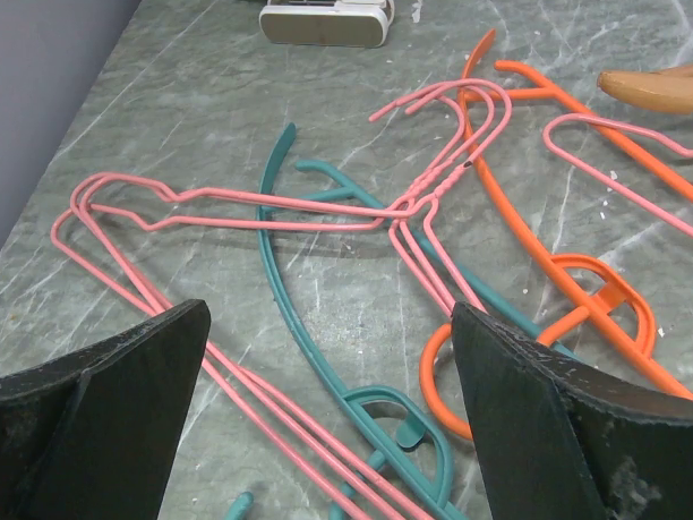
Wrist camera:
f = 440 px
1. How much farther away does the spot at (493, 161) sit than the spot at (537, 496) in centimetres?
Roughly 20 cm
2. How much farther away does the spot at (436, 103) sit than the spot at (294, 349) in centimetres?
Roughly 7 cm
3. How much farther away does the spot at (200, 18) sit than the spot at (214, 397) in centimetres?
Roughly 18 cm
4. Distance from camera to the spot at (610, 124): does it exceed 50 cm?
No
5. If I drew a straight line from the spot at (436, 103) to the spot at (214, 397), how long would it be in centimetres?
Roughly 24 cm
